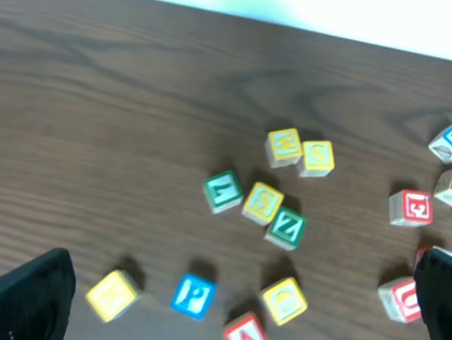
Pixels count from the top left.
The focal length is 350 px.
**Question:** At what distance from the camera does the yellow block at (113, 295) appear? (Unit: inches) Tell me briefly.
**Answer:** Somewhere near 11.8 inches.

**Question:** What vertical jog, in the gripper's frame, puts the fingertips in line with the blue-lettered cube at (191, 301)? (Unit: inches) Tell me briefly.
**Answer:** Approximately 7.2 inches down.

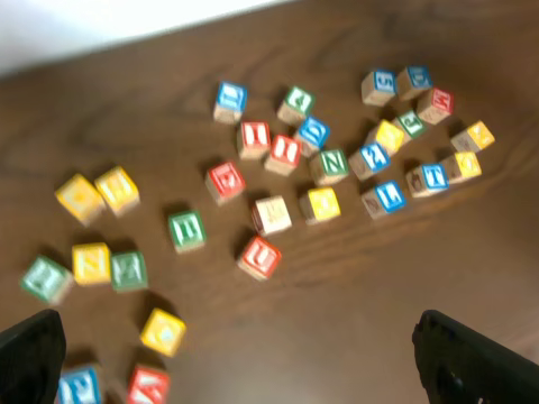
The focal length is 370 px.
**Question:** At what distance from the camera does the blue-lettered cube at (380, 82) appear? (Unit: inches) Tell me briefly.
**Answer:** Somewhere near 17.8 inches.

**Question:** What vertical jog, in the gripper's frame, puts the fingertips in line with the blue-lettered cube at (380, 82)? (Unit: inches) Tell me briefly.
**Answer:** Approximately 0.3 inches up.

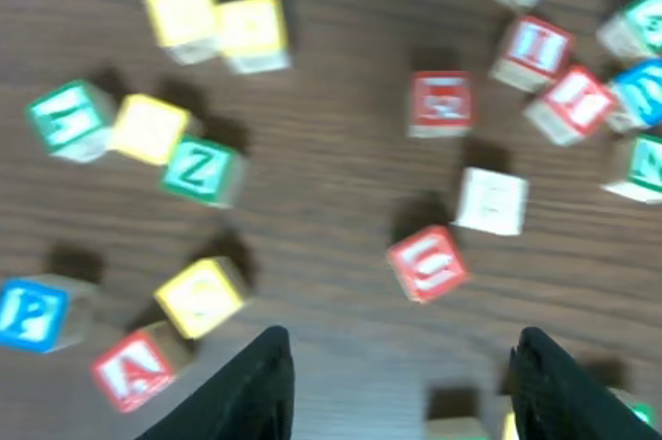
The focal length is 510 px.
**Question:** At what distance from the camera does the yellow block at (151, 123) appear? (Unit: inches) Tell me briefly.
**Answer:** Somewhere near 10.2 inches.

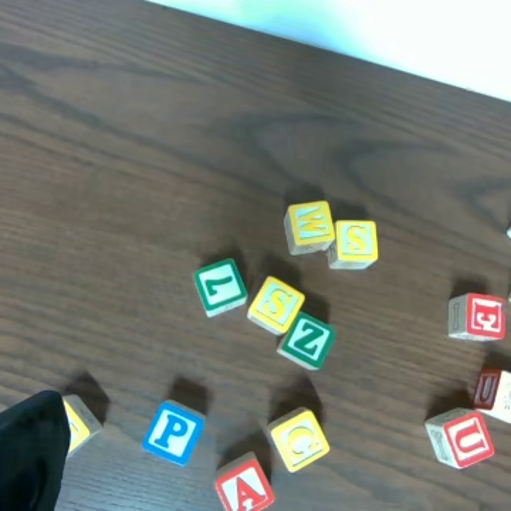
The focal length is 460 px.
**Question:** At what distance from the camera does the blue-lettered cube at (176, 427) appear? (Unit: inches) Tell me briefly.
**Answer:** Somewhere near 11.4 inches.

